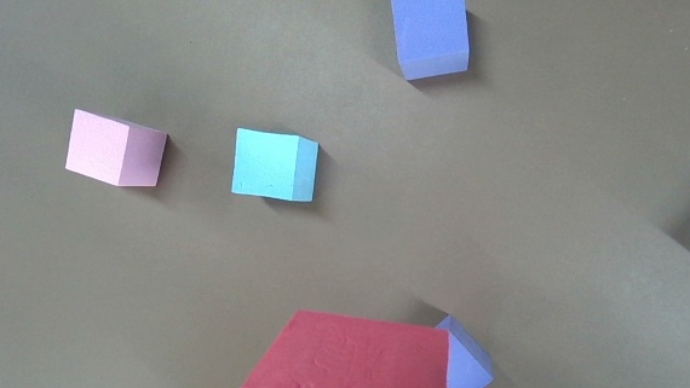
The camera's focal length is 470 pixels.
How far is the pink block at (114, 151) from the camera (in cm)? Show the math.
True size ~ 6.2 cm
Edges: (107, 182), (122, 119)
Size in pixels = sqrt((122 - 107)**2 + (182 - 119)**2) = 65 px
Depth = focal length * true size / size in pixels = 470 * 6.2 / 65 = 44.8 cm
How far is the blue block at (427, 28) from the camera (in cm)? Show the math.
True size ~ 6.0 cm
Edges: (395, 33), (467, 24)
Size in pixels = sqrt((467 - 395)**2 + (33 - 24)**2) = 73 px
Depth = focal length * true size / size in pixels = 470 * 6.0 / 73 = 38.6 cm
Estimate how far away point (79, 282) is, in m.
0.541
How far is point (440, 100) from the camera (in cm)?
45.4
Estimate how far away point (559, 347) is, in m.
0.465
